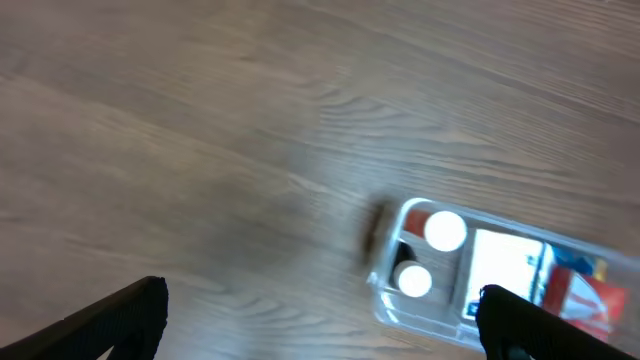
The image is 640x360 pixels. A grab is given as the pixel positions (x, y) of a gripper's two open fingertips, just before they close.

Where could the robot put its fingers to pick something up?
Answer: [[390, 220], [460, 255]]

